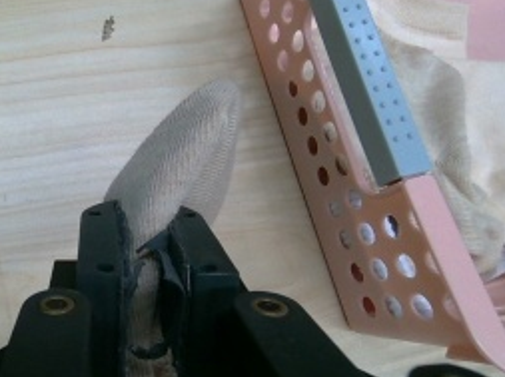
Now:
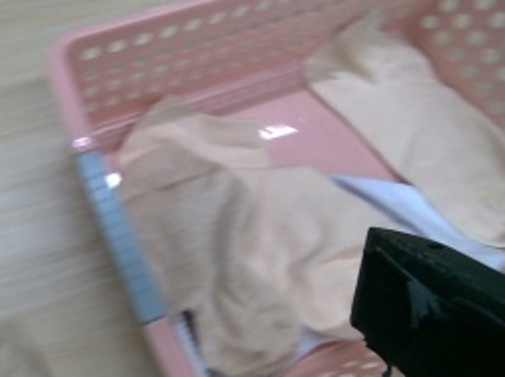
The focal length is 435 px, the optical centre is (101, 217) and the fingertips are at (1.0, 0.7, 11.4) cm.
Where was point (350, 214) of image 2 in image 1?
out of view
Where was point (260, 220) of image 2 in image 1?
[466, 116]
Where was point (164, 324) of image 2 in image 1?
[430, 180]
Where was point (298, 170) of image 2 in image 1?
out of view
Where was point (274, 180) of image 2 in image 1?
[483, 74]
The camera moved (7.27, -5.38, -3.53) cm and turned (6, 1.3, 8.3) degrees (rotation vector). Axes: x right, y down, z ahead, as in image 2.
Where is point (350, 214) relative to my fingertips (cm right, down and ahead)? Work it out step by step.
Match in image 1: out of view, so can't triangulate
Depth by eye ≈ 25.1 cm
Right of the camera = (x − centre x) × depth / focal length = (350 − 101) × 25.1 / 435 = 14.4 cm
Down from the camera = (y − centre y) × depth / focal length = (214 − 217) × 25.1 / 435 = -0.2 cm
Offset = (right, down, depth) − fingertips = (14.4, -0.2, 25.1) − (1.0, 0.7, 11.4) = (13.4, -0.9, 13.7) cm
Between the fingers? no
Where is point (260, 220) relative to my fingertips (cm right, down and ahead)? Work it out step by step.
Match in image 1: (466, 116)
Lens distortion: small
With the camera's turn undone = (466, 116) rotated by (-6, -1.3, -8.3) degrees = (427, 116)
Shift in x = 427 − 260 = 167 px
Pixels from centre = 427 − 101 = 326 px
Depth = (focal length × move right − pixels from centre × move ahead) / shift = (435 × 7.27 − 326 × (-3.53)) / 167 = (3162.45 − (-1150.78)) / 167 = 4313.23 / 167 = 25.8 cm
Right of the camera = (x − centre x) × depth / focal length = (260 − 101) × 25.8 / 435 = 9.4 cm
Down from the camera = (y − centre y) × depth / focal length = (220 − 217) × 25.8 / 435 = 0.2 cm
Offset = (right, down, depth) − fingertips = (9.4, 0.2, 25.8) − (1.0, 0.7, 11.4) = (8.4, -0.5, 14.4) cm
Between the fingers? no
